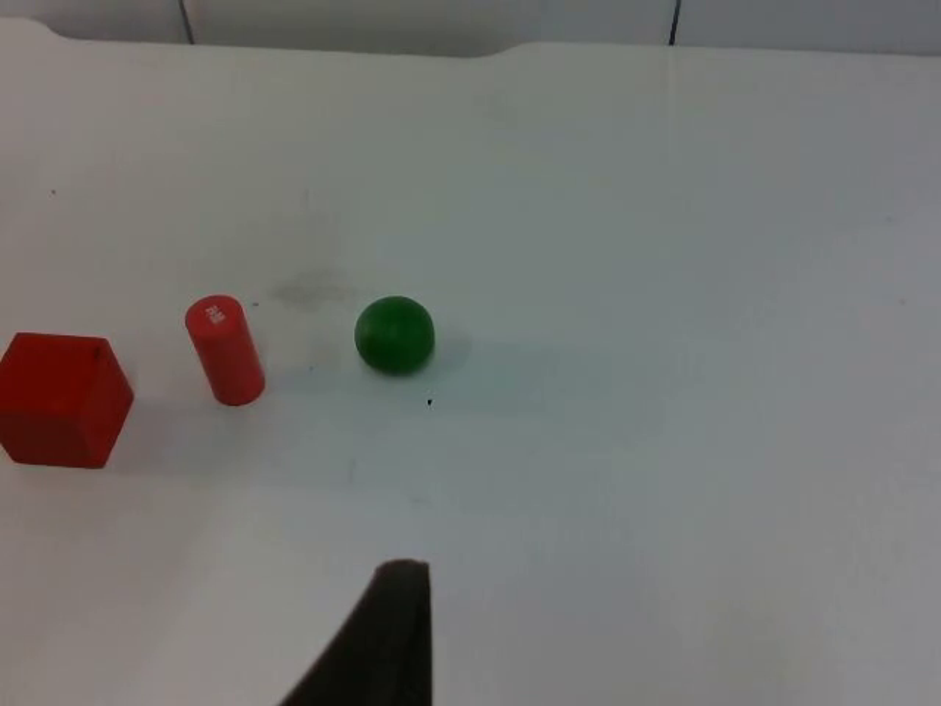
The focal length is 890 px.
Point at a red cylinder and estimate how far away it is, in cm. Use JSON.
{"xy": [216, 324], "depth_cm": 45.6}
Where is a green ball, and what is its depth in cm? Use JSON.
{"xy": [393, 334], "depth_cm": 48.6}
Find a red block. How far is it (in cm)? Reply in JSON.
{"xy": [66, 396], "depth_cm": 44.3}
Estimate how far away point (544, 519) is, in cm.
44.6
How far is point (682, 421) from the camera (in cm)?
48.5
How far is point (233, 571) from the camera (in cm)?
43.2
